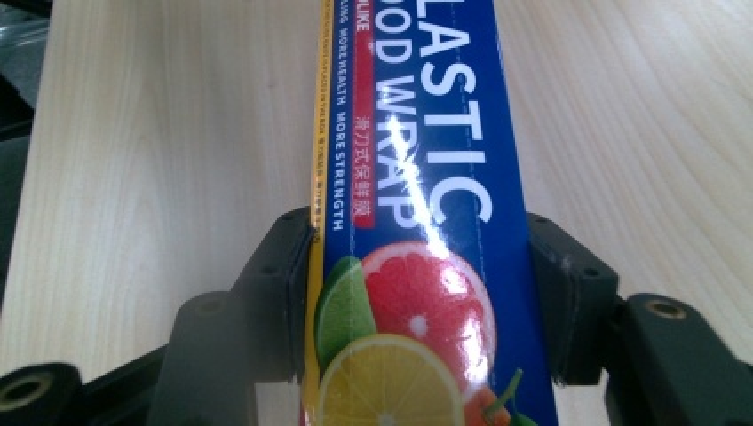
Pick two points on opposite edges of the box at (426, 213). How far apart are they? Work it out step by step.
Physical size ≈ 4.5 cm
Opposite edges: (311, 213), (524, 213)
Size in the image = 524 - 311 = 213 px
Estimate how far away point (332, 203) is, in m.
0.082
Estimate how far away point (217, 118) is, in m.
0.230
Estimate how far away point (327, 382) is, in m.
0.068
